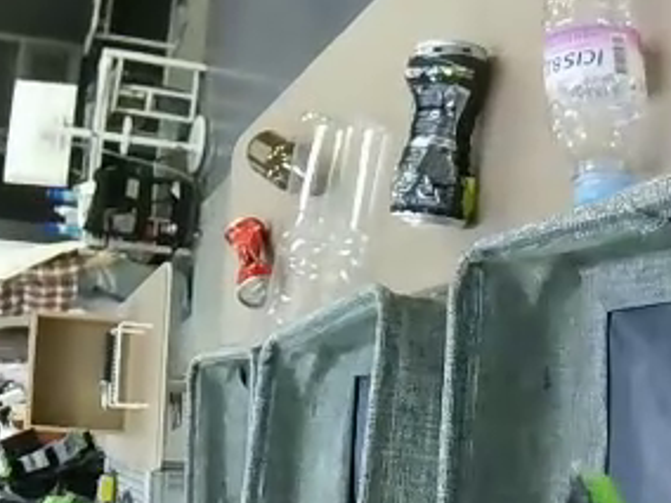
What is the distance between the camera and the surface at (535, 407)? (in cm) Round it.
46 cm from the camera.
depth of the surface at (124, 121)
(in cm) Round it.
Looks like 517 cm.
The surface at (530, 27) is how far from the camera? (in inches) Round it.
It's about 22 in away.
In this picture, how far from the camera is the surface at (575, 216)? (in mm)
About 368 mm from the camera.
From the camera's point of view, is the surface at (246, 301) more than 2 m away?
no
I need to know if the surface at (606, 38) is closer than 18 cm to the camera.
no
